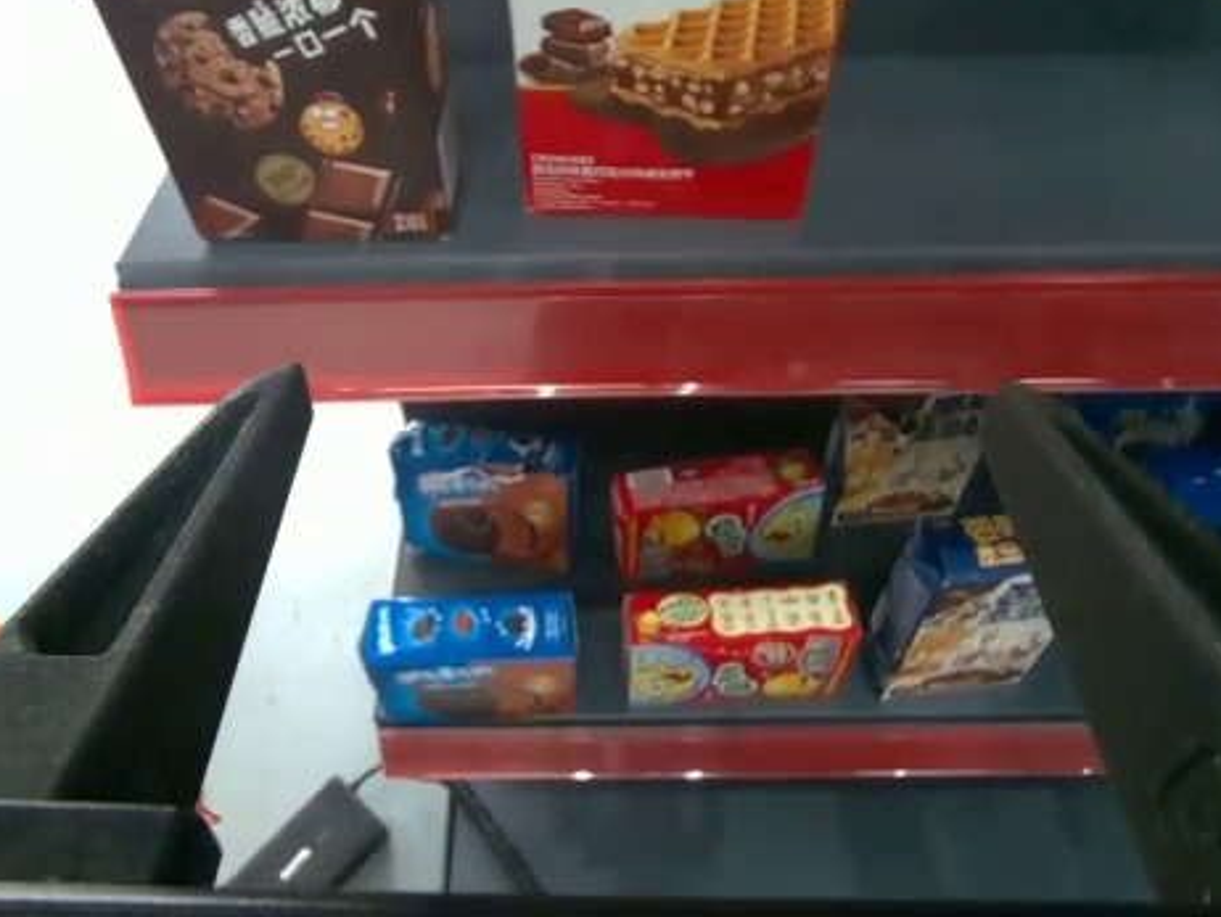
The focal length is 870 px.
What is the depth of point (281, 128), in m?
0.26
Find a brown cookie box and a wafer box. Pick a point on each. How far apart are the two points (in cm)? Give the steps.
Brown cookie box: pixel (286, 62), depth ≈ 24.4 cm
Wafer box: pixel (672, 59), depth ≈ 25.2 cm
Difference across the image ≈ 11.1 cm
Depth difference = 25.2 - 24.4 = 0.8 cm
Distance = √(difference across the image² + depth difference²) = √(11.1² + 0.8²) = 11.1 cm
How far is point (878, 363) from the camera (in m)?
0.30
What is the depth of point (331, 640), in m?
1.12
